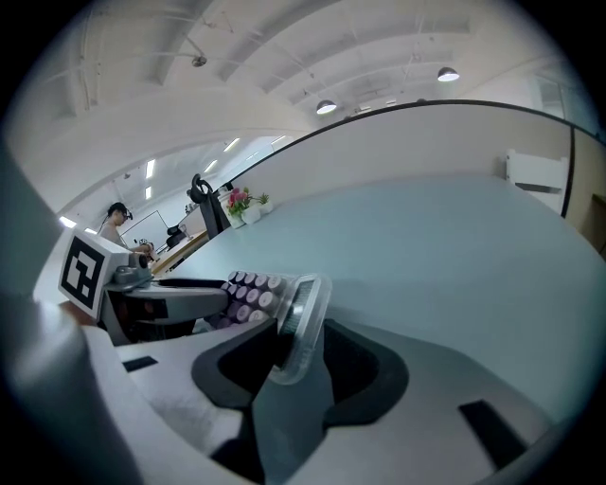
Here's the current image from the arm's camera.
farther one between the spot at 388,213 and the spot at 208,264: spot at 208,264
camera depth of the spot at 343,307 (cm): 14.7
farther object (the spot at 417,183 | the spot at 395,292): spot at 417,183
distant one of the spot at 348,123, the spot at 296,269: spot at 348,123
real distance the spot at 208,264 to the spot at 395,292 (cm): 46.9
